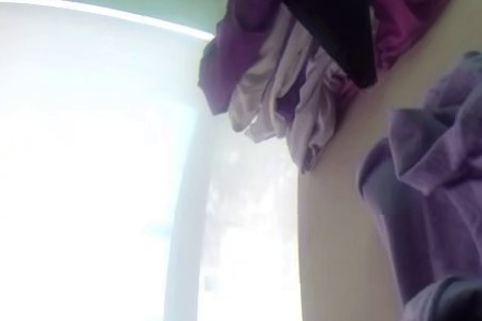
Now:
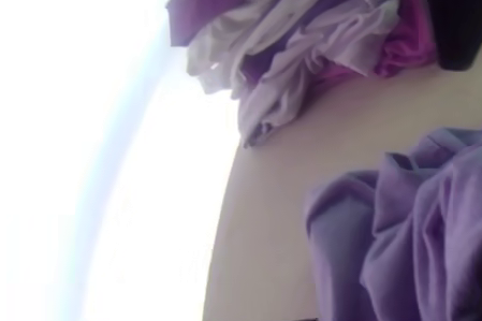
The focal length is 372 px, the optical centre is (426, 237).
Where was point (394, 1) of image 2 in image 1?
[371, 9]
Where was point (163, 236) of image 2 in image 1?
[257, 276]
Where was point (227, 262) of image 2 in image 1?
[313, 265]
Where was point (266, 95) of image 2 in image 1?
[304, 122]
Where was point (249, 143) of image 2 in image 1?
[305, 168]
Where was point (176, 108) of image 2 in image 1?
[237, 171]
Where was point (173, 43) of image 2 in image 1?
[214, 112]
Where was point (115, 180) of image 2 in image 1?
[200, 241]
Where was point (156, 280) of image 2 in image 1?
[259, 314]
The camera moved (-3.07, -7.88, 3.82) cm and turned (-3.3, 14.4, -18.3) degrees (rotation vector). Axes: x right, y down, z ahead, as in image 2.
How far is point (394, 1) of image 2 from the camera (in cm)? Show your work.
Match in image 1: (371, 9)
Lens distortion: too large to triangulate
Estimated depth ≈ 26.8 cm
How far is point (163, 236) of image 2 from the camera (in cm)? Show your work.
Match in image 1: (257, 276)
Lens distortion: too large to triangulate
Estimated depth ≈ 45.3 cm
